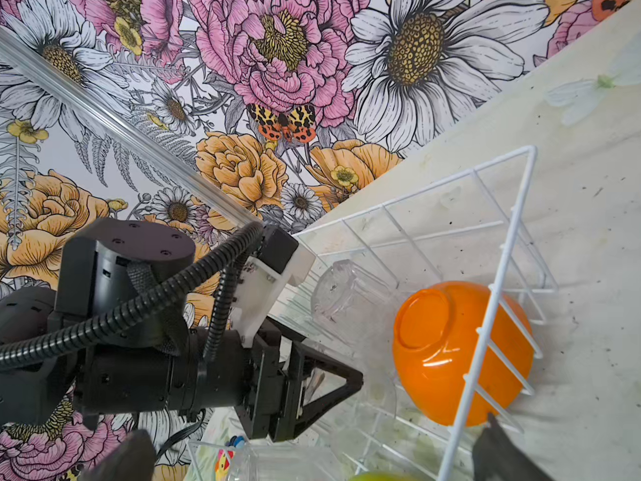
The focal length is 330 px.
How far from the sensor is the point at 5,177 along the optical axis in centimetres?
71.5

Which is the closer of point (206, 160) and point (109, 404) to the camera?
point (109, 404)

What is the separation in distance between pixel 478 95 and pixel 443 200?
7.76 inches

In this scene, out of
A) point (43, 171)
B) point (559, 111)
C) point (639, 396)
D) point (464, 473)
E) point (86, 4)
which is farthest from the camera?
point (43, 171)

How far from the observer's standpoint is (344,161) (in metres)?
0.741

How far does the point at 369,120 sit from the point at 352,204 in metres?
0.171

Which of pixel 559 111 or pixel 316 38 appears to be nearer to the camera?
pixel 559 111

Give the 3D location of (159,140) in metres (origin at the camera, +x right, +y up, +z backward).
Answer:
(-0.434, 0.249, -0.895)

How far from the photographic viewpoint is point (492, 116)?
0.497 m

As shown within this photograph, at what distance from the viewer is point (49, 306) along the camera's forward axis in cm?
23.4

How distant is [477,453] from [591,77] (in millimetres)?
450

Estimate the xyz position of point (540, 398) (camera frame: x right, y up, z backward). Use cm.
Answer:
(16.2, -10.9, -24.2)

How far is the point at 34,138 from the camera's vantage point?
2.524 ft

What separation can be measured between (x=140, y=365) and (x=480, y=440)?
0.673 feet

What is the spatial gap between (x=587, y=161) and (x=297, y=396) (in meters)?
0.336

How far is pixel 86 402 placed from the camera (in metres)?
0.198

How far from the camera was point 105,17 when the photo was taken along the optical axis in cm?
67.3

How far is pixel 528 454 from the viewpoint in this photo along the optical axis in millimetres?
228

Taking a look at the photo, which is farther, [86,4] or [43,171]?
[43,171]

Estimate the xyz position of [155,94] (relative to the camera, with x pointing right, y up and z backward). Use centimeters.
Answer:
(-38.7, 31.6, -78.2)

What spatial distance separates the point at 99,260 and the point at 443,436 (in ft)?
0.964

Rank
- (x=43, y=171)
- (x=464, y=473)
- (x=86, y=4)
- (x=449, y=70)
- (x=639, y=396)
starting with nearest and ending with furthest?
(x=639, y=396), (x=464, y=473), (x=449, y=70), (x=86, y=4), (x=43, y=171)

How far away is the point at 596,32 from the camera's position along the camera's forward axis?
41.9 centimetres
